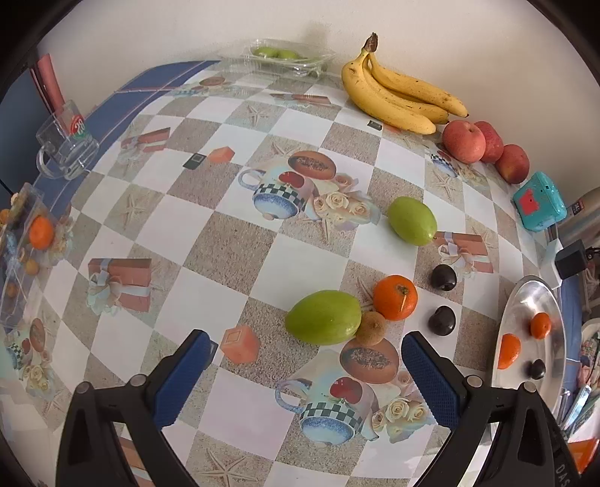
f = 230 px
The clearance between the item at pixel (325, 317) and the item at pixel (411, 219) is 0.082 m.
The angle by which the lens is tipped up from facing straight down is 26°.
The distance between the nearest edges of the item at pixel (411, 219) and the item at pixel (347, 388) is 0.126 m.
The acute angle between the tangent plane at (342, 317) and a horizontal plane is 14°.
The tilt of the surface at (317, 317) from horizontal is 24°.
